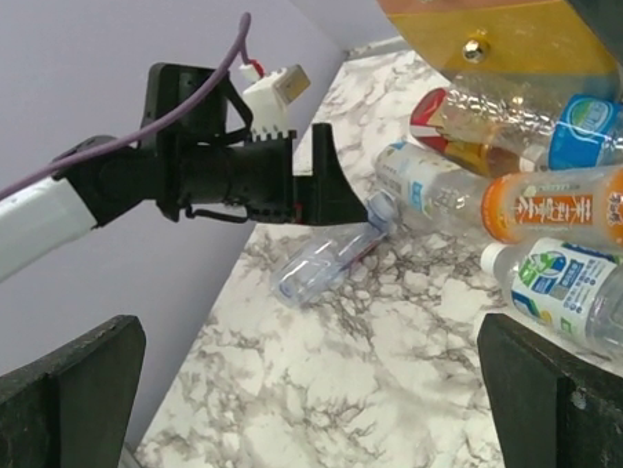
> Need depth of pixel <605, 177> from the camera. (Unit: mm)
Roughly 411 millimetres
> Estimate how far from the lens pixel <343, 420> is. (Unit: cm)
Roughly 61.1 centimetres
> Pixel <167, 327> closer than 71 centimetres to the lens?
No
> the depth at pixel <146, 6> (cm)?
Roughly 87.8 centimetres
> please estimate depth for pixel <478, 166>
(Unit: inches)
Roughly 22.7 inches
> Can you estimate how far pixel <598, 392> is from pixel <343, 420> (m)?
Roughly 0.549 metres
